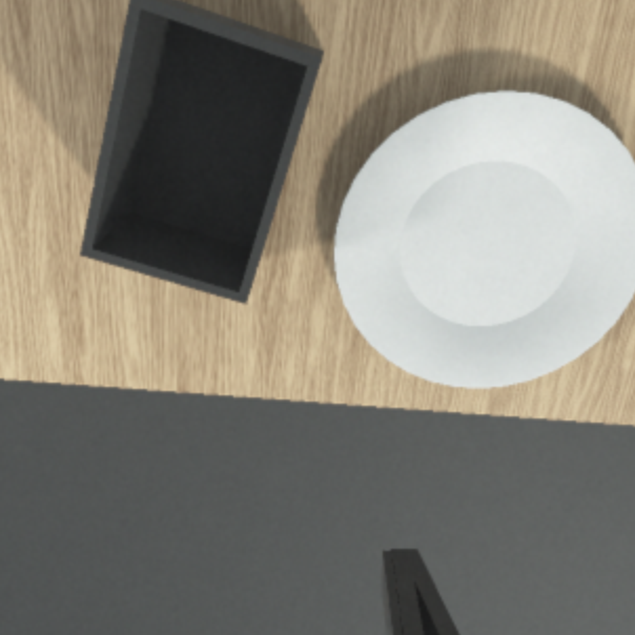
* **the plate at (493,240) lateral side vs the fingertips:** right
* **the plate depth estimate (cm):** 44.2
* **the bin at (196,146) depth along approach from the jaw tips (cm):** 35.5
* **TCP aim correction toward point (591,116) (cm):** right 19.3, up 2.0
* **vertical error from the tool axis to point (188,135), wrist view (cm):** up 0.6
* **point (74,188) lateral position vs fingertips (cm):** left 14.9
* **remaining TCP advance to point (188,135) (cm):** 35.5
